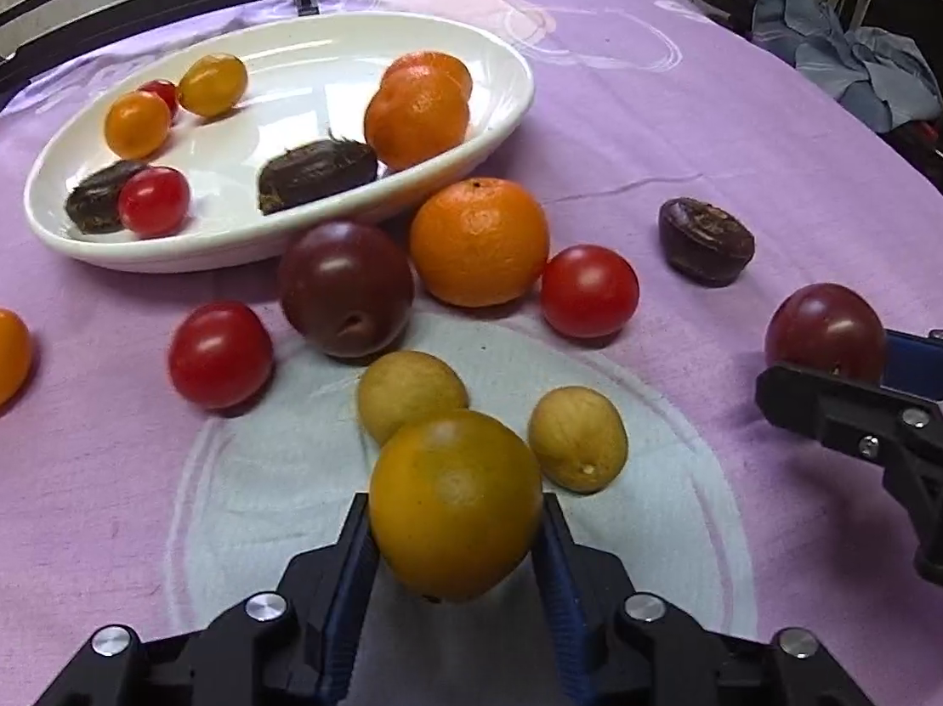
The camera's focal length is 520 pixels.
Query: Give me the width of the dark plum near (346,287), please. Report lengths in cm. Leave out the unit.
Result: 3.9
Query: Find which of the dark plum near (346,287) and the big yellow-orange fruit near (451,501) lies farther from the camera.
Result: dark plum
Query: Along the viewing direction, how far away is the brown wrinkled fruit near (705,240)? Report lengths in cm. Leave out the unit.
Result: 17.3
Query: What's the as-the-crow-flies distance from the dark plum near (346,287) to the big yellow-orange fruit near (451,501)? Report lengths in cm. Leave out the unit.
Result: 7.0
